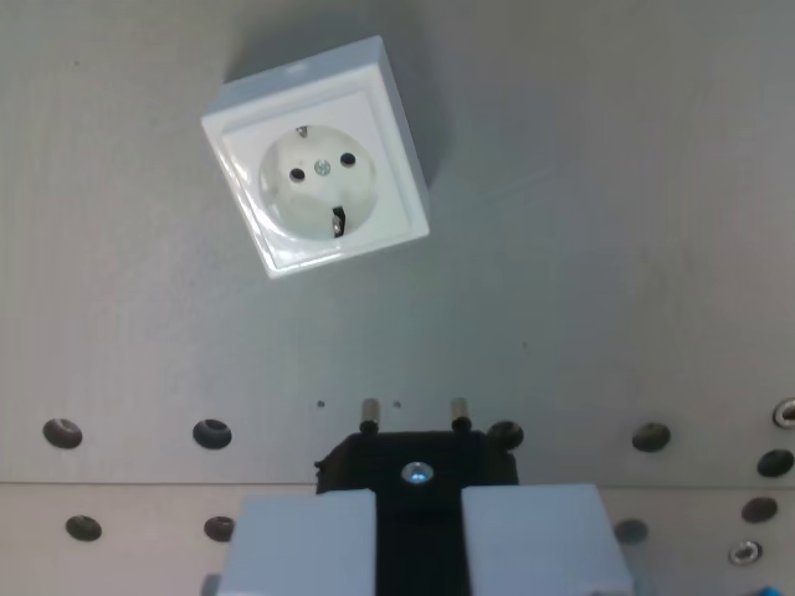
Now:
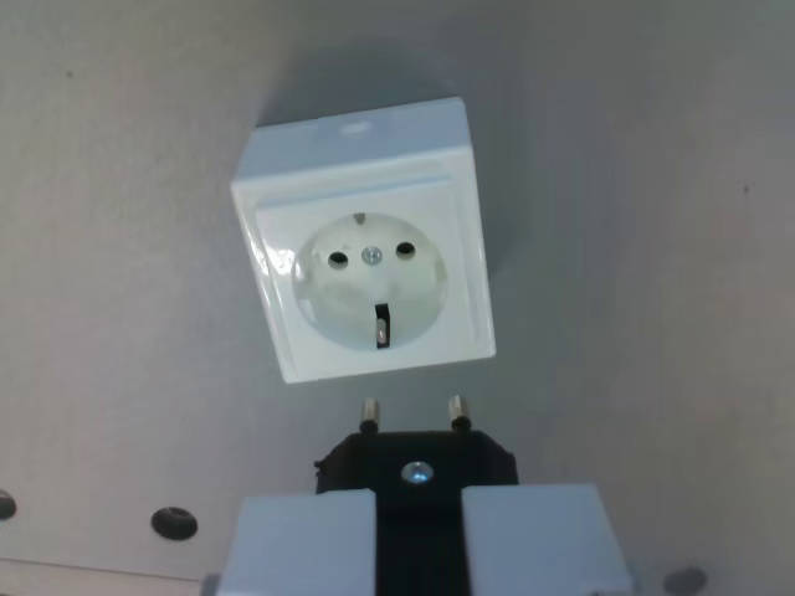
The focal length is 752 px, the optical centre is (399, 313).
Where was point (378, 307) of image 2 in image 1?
[334, 210]
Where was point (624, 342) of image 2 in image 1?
[554, 226]
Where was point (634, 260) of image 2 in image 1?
[548, 153]
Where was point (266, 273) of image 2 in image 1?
[238, 186]
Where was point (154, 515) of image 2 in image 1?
[194, 429]
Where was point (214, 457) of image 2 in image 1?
[234, 371]
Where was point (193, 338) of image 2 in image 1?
[202, 269]
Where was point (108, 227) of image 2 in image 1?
[122, 184]
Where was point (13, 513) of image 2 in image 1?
[79, 441]
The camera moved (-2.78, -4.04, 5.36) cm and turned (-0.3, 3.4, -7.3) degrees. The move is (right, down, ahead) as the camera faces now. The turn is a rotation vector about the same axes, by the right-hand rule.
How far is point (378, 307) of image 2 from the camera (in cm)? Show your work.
Same point in image 1: (334, 210)
Lens distortion: small
Without the rotation = (334, 210) rotated by (0.3, -3.4, 7.3) degrees = (303, 195)
Shift in y = 195 - 307 = -112 px
Pixels from centre = 195 - 313 = -118 px
Depth = (focal length * move down - pixels from centre * move ahead) / shift = (752 * (-4.04) - (-118) * 5.36) / (-112) = (-3038.08 - (-632.48)) / (-112) = -2405.6 / (-112) = 21.5 cm
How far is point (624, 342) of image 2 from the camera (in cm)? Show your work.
Same point in image 1: (554, 226)
Lens distortion: small
Without the rotation = (554, 226) rotated by (0.3, -3.4, 7.3) degrees = (518, 240)
Shift in x = 518 - 624 = -106 px
Pixels from centre = 518 - 399 = 119 px
Depth = (focal length * move right - pixels from centre * move ahead) / shift = (752 * (-2.78) - 119 * 5.36) / (-106) = (-2090.56 - 637.84) / (-106) = -2728.4 / (-106) = 25.7 cm
